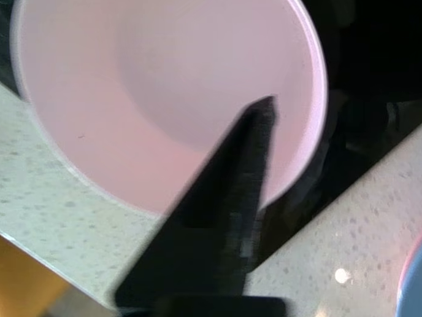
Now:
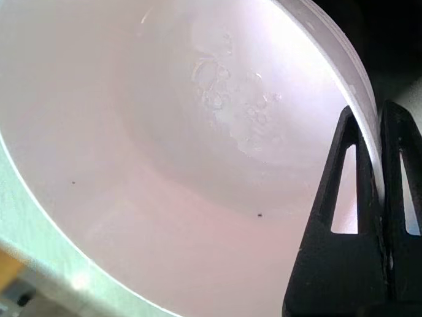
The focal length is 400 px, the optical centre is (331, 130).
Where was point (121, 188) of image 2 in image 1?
[157, 191]
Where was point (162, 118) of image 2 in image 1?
[194, 124]
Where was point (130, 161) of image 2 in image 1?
[166, 166]
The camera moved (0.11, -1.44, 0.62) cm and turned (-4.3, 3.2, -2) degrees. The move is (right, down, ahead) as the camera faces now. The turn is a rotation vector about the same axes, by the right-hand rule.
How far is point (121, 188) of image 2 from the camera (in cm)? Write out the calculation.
In image 1: (157, 191)
Lens distortion: small
Corrected for the turn = (157, 191) rotated by (4.3, -3.2, 2) degrees = (130, 155)
Shift in y = 155 - 188 = -33 px
Pixels from centre = 155 - 130 = 25 px
Depth = (focal length * move down - pixels from centre * move ahead) / shift = (400 * (-1.44) - 25 * 0.62) / (-33) = (-576 - 15.5) / (-33) = -591.5 / (-33) = 17.9 cm
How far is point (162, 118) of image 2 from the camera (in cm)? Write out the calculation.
In image 1: (194, 124)
Lens distortion: small
Corrected for the turn = (194, 124) rotated by (4.3, -3.2, 2) degrees = (169, 88)
Shift in y = 88 - 118 = -30 px
Pixels from centre = 88 - 130 = -42 px
Depth = (focal length * move down - pixels from centre * move ahead) / shift = (400 * (-1.44) - (-42) * 0.62) / (-30) = (-576 - (-26.04)) / (-30) = -549.96 / (-30) = 18.3 cm
